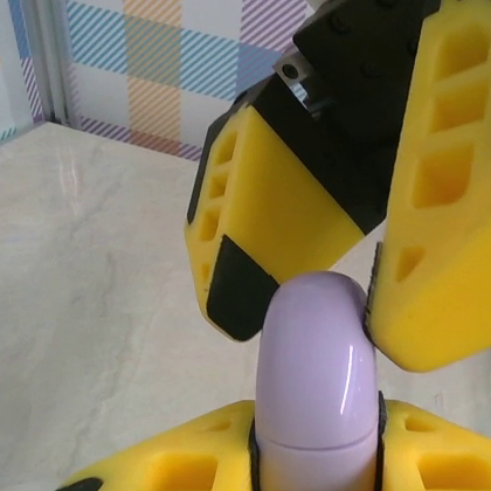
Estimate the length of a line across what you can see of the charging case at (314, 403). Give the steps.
Actual span ≈ 1.9 cm
Edges: (256, 403), (379, 403)
Span in the image = 379 − 256 = 123 px
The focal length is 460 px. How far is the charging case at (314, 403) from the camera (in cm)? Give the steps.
Distance from the camera = focal length × actual span ÷ span in the image = 460 × 1.9 ÷ 123 = 7.1 cm
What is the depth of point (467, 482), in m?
0.065
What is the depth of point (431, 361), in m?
0.078
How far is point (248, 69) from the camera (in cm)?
67.3
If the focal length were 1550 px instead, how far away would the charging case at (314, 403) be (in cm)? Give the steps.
Distance from the camera = focal length × actual span ÷ span in the image = 1550 × 1.9 ÷ 123 = 23.9 cm
